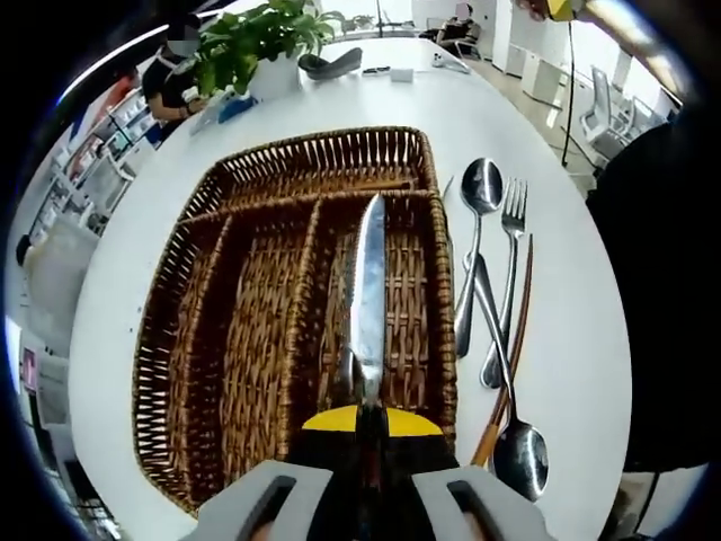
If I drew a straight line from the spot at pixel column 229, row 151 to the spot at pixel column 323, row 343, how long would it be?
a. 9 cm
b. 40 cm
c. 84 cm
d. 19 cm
b.
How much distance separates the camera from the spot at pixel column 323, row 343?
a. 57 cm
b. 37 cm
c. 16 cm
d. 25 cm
c.
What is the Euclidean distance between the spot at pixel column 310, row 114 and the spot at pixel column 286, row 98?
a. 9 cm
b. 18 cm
b.
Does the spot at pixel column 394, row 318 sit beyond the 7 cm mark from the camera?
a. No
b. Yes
b.
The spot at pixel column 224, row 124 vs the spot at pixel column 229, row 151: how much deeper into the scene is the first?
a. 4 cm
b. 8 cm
b.
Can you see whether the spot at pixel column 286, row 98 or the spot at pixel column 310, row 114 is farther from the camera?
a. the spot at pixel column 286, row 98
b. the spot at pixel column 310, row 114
a.
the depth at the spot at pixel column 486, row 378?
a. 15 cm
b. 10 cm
a.
